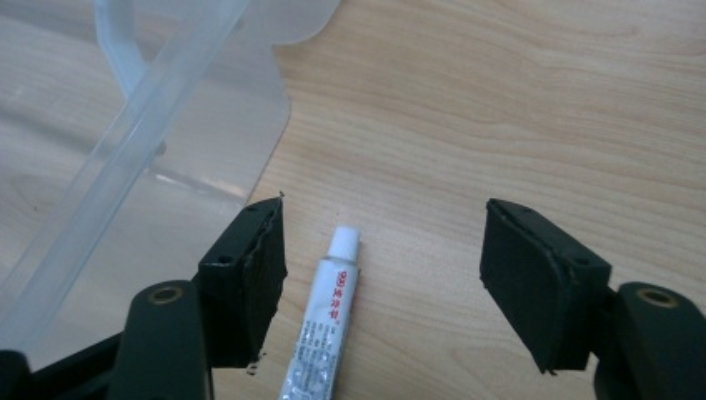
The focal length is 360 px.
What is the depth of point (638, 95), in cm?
21.4
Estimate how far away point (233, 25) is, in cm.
13.9
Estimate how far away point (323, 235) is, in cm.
19.7
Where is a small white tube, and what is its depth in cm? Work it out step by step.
Location: (323, 332)
Edges: (305, 310), (347, 322)
Span in pixels = √((347 − 305)² + (322 − 310)²) = 44 px
Physical span ≈ 2.0 cm
Depth = focal length × physical span / span in pixels = 360 × 2.0 / 44 = 16.4 cm
